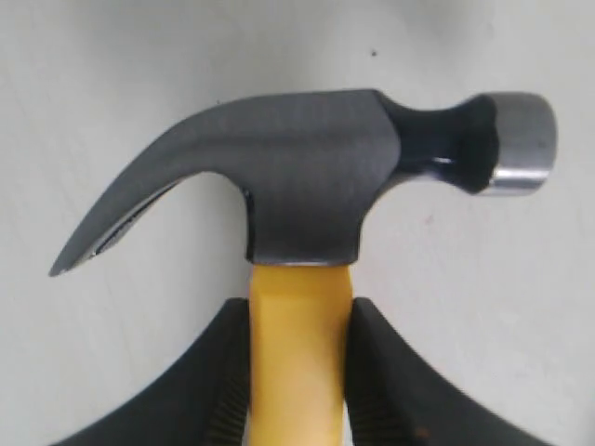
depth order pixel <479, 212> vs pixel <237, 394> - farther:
pixel <479, 212>
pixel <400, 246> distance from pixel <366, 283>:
1.6 cm
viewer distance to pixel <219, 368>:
8.3 cm
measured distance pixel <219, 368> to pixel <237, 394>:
1.6 cm
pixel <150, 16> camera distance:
14.2 cm
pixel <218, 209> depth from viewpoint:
15.1 cm
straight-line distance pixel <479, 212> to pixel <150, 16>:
11.8 cm
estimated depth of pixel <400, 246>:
14.6 cm
